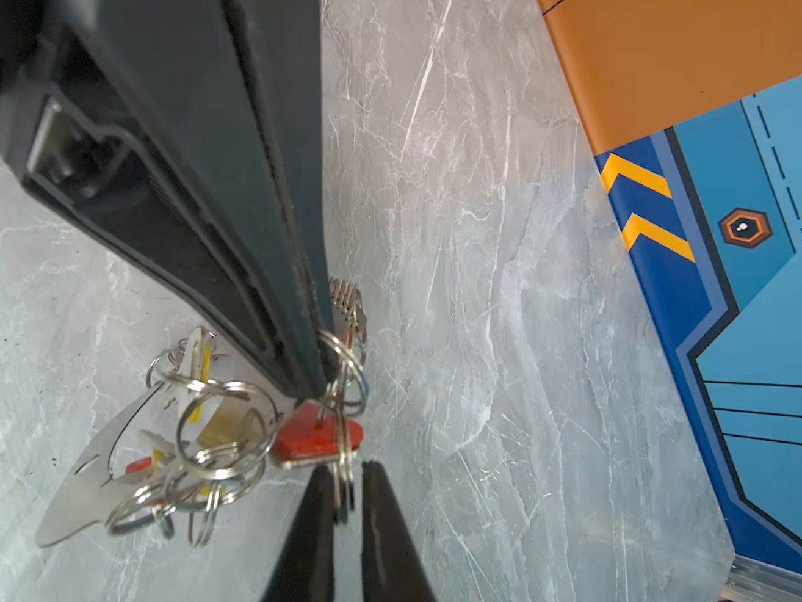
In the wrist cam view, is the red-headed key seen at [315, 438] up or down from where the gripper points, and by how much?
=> Up: 6 mm.
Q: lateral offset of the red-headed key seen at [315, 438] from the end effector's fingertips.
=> Left: 7 mm.
